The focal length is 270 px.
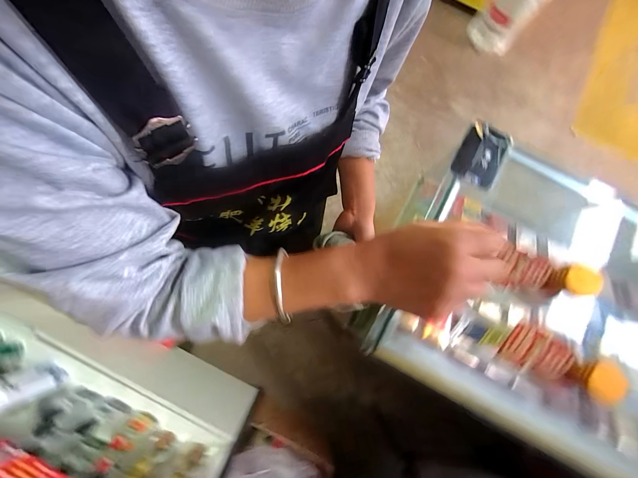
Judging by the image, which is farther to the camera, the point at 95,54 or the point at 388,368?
the point at 388,368

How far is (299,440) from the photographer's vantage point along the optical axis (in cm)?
118.6

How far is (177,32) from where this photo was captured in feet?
0.515

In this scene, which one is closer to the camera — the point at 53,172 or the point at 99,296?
the point at 53,172

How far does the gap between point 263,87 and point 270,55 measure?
23 millimetres

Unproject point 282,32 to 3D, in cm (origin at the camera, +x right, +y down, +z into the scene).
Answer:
(-2.6, -15.0, 19.7)

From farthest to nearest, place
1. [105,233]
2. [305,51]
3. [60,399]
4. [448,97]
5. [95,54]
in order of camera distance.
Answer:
1. [448,97]
2. [60,399]
3. [305,51]
4. [105,233]
5. [95,54]

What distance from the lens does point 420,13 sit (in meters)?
0.266

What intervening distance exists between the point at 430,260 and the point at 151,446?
3.182 ft

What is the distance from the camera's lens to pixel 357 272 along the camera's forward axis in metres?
0.223

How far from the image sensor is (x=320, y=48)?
21.9cm

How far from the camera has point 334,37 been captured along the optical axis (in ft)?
0.717

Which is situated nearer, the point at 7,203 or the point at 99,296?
the point at 7,203

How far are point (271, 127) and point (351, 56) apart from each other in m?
0.098

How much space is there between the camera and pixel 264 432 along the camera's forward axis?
3.468 ft

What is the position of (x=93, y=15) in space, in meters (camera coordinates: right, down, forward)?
(-0.111, -0.110, 0.133)

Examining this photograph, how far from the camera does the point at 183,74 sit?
0.559ft

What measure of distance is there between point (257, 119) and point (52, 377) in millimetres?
1073

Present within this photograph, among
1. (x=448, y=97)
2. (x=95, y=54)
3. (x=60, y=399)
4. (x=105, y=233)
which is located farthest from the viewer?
(x=448, y=97)

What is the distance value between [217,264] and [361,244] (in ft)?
0.411

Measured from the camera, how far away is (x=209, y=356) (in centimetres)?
126.5

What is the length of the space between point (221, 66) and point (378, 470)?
1605 mm

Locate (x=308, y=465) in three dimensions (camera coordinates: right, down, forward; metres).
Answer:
(-0.036, 0.772, 0.922)
